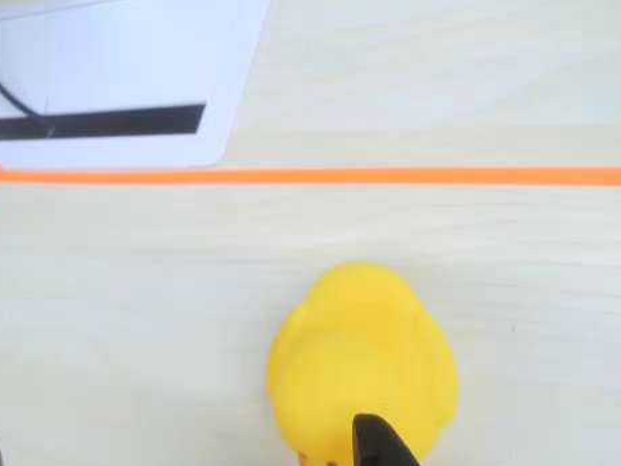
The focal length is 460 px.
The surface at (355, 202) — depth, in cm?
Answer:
The surface at (355, 202) has a depth from the camera of 22.2 cm.
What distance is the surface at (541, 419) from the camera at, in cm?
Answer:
From where the picture was taken, the surface at (541, 419) is about 14.9 cm away.
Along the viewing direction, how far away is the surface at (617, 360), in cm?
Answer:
The estimated depth of the surface at (617, 360) from the camera is 15.3 cm.
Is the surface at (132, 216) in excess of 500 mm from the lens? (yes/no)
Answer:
no
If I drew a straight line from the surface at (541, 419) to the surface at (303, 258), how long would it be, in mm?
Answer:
The distance of the surface at (541, 419) from the surface at (303, 258) is about 108 mm.
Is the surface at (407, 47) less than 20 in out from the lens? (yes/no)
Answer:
yes
